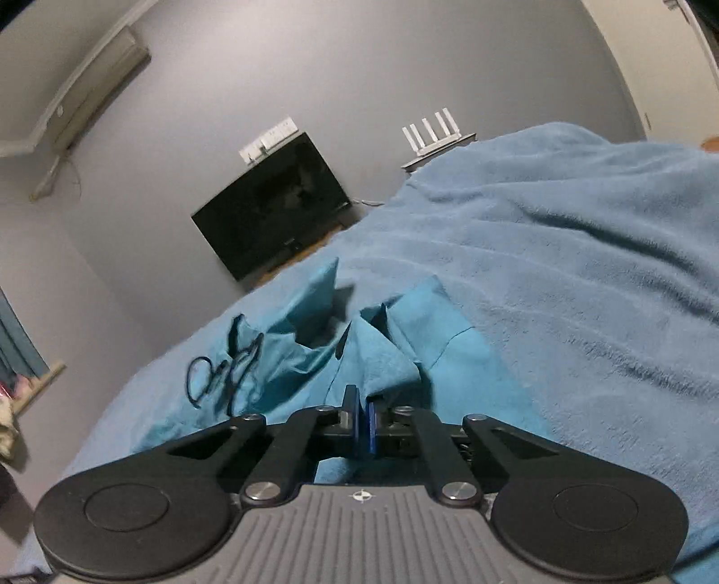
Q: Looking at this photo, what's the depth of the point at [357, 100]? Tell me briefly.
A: Around 1.54 m.
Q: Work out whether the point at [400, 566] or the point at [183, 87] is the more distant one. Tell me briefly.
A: That's the point at [183, 87].
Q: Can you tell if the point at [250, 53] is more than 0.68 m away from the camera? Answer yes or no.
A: Yes.
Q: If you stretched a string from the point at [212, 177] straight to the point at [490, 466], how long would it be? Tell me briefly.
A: I'd say 2.03 m.
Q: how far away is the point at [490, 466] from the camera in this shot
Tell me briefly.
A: 0.07 m.
